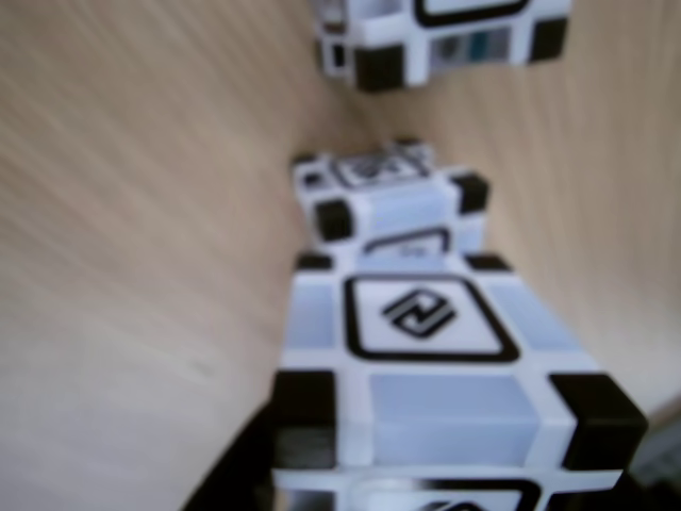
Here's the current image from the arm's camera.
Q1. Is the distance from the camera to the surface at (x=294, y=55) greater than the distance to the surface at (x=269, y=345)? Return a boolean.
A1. False

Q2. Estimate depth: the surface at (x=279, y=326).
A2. 148 mm.

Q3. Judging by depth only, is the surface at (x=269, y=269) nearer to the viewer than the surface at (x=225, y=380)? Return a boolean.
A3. True

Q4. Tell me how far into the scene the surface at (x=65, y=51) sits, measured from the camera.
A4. 95 mm.

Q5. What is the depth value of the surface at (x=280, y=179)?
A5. 116 mm.

